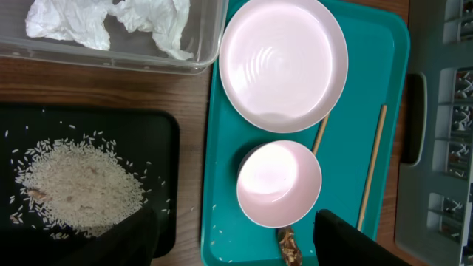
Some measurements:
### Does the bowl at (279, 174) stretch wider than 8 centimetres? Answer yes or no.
Yes.

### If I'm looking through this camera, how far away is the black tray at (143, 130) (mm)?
The depth is 310 millimetres.

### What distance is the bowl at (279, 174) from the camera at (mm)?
Its depth is about 359 millimetres.

